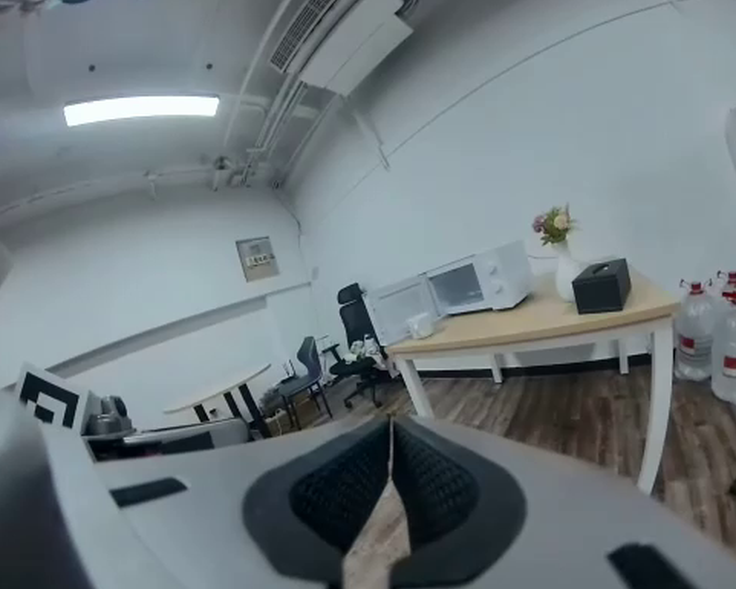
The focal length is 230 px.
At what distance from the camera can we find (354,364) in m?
2.219

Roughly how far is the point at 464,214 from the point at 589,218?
85.1 cm

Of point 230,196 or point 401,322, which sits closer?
point 401,322

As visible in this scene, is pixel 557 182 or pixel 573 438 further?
pixel 557 182

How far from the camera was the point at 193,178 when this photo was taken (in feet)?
8.203

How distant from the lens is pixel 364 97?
6.440 ft

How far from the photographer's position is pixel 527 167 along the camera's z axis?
117.8cm

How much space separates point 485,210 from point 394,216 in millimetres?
859

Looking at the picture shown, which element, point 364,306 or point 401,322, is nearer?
point 401,322

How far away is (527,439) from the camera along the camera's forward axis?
37.07 inches

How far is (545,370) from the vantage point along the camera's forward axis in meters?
1.403

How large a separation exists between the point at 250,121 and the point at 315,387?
10.746 ft

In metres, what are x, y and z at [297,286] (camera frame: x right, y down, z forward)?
(-0.988, -0.109, 3.212)

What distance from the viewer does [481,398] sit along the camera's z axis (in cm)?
153.3

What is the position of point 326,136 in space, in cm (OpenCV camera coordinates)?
(-52.3, -188.4, 248.7)

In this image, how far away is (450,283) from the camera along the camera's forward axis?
1.127 meters

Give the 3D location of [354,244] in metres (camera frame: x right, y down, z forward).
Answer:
(-0.156, -0.560, 2.548)

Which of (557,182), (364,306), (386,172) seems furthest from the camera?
(364,306)

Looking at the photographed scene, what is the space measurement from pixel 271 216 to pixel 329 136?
4.531ft

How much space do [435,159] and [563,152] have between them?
93.5 centimetres

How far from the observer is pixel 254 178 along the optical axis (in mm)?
2982

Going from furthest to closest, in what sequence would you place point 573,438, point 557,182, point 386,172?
1. point 386,172
2. point 557,182
3. point 573,438

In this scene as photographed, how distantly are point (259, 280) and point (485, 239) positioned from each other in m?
2.651
